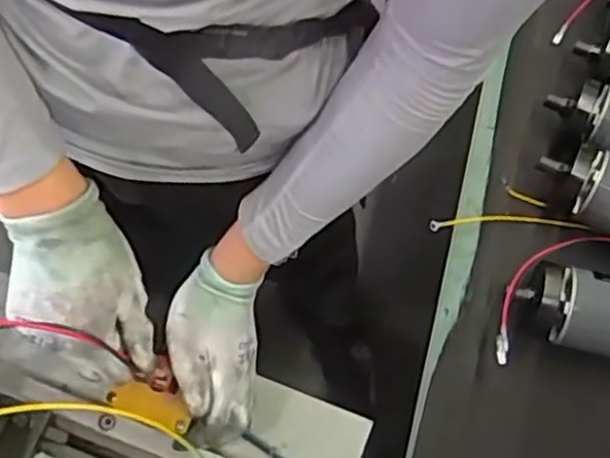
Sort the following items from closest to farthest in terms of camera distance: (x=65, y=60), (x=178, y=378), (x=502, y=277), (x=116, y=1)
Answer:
(x=116, y=1) < (x=65, y=60) < (x=178, y=378) < (x=502, y=277)

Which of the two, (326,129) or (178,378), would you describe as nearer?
(326,129)

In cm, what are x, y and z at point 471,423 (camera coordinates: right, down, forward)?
(16.6, 19.3, 71.5)

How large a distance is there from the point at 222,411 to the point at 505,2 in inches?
15.90

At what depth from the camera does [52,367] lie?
2.375ft

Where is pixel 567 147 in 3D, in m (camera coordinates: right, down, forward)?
(0.288, -0.089, 0.782)

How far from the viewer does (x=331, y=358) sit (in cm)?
142.3

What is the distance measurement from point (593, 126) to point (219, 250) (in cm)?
41.4

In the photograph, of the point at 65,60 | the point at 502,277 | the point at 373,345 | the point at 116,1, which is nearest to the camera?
the point at 116,1

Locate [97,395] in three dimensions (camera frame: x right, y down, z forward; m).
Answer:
(-0.188, 0.153, 0.692)

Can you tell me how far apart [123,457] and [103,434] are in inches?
1.06

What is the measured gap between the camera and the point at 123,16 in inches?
17.16

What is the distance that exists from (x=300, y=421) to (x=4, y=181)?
34.7 cm

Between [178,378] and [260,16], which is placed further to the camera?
[178,378]

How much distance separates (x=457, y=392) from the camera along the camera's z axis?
2.385 feet

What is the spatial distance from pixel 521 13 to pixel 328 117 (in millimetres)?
154

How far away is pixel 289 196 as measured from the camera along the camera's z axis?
0.541 metres

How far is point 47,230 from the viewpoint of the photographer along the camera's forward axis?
19.59 inches

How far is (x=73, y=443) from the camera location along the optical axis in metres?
0.661

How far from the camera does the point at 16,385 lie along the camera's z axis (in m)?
0.678

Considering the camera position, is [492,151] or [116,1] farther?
[492,151]

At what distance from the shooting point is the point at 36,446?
65.4 cm

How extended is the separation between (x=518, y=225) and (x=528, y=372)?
0.154 m
